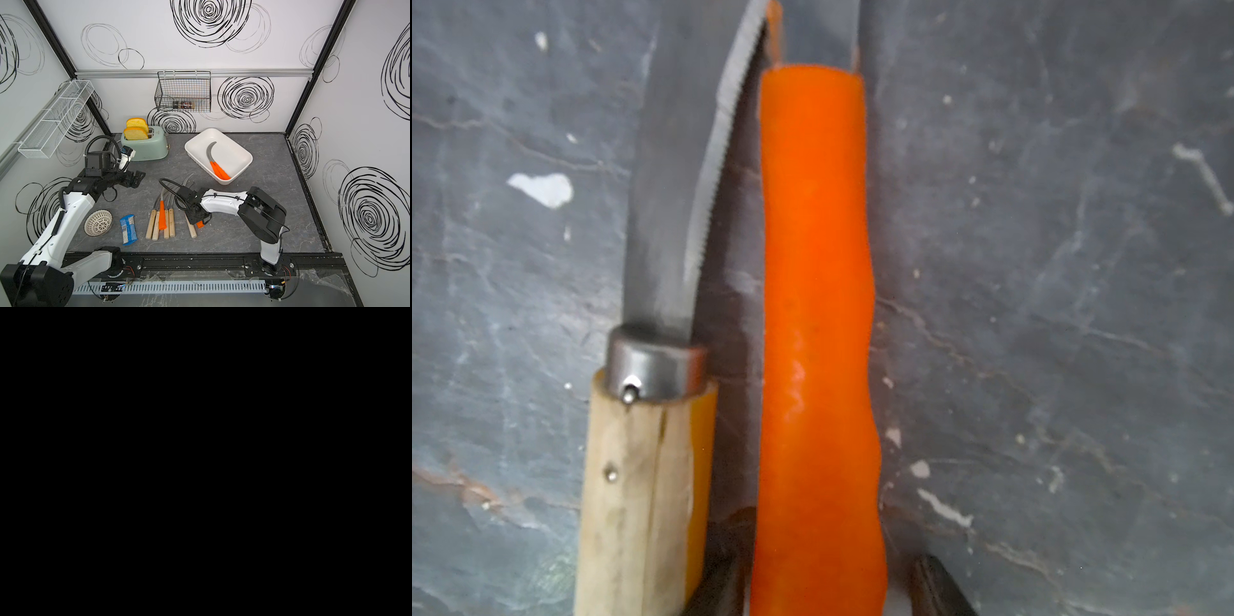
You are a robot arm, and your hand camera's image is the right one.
I want to touch the wooden-handled sickle seen at (638, 485). How should I move, in my own frame?
A) left: 32 millimeters, up: 36 millimeters, back: 10 millimeters
B) left: 32 millimeters, down: 36 millimeters, back: 10 millimeters
C) right: 32 millimeters, down: 36 millimeters, back: 10 millimeters
D) right: 32 millimeters, up: 36 millimeters, back: 10 millimeters
=> A) left: 32 millimeters, up: 36 millimeters, back: 10 millimeters
